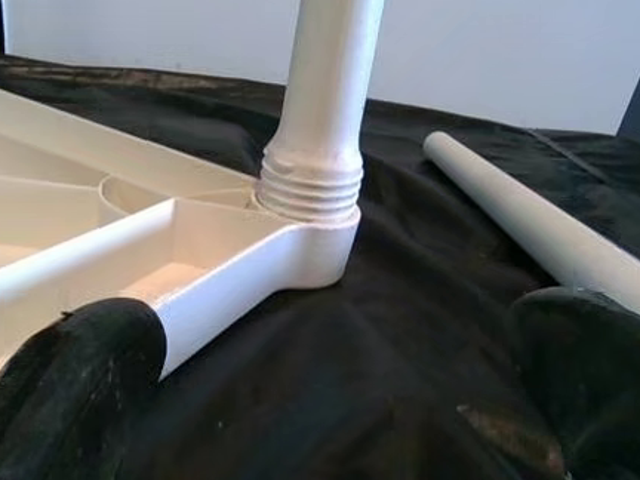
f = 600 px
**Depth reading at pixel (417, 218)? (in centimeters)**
Around 37.0 cm

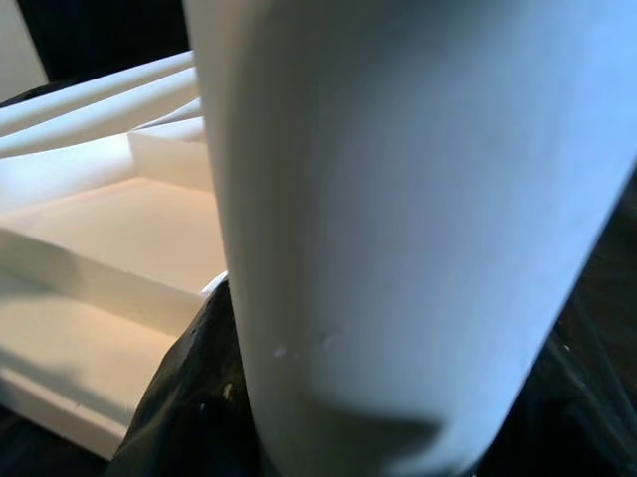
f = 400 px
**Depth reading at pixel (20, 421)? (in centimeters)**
Around 14.5 cm

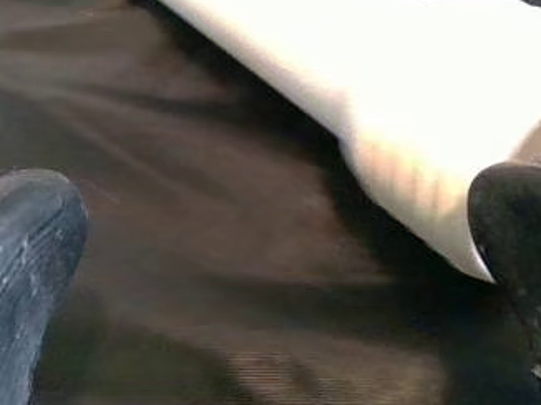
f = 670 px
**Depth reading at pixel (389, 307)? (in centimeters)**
Around 12.2 cm

